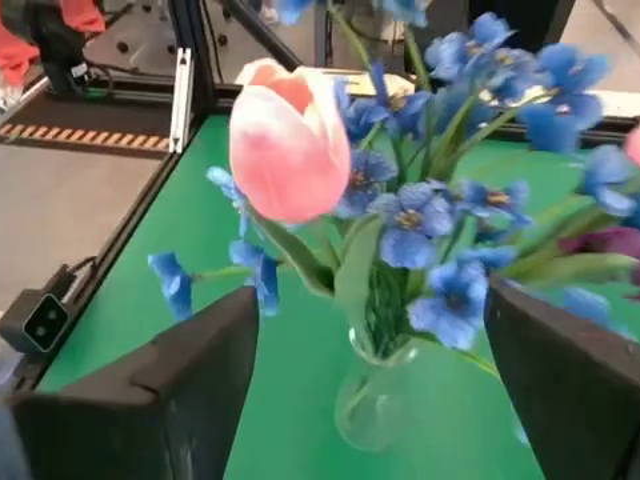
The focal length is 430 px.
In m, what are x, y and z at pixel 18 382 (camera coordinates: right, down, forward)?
(-0.275, 0.130, 0.396)

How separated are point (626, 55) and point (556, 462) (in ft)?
11.507

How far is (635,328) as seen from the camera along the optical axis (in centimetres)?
42.9

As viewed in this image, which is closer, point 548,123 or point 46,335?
point 548,123

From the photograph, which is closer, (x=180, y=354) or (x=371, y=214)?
(x=180, y=354)

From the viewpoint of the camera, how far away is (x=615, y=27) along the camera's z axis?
3.034 m

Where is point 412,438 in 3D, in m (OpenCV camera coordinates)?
(0.078, 0.166, 0.359)

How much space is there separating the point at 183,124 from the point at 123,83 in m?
0.206

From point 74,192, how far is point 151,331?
5.572 ft

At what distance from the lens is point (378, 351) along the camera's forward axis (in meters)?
0.246

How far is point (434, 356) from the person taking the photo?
41.0cm

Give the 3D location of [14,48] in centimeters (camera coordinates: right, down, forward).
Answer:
(-189.1, -118.3, 266.3)

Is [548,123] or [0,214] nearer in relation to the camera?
[548,123]

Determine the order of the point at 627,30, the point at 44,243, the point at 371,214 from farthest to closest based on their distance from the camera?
the point at 627,30 → the point at 44,243 → the point at 371,214

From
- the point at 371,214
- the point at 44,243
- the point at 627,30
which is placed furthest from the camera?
the point at 627,30

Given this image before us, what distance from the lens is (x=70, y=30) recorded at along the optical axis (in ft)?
2.223

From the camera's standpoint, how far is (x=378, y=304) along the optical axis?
0.215 meters

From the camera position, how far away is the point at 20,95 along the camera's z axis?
2.494 metres

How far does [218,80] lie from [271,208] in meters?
0.675

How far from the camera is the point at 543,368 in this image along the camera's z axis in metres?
0.081

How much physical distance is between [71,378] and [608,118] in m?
0.804

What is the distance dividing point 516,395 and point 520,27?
8.845 ft

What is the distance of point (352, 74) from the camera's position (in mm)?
795
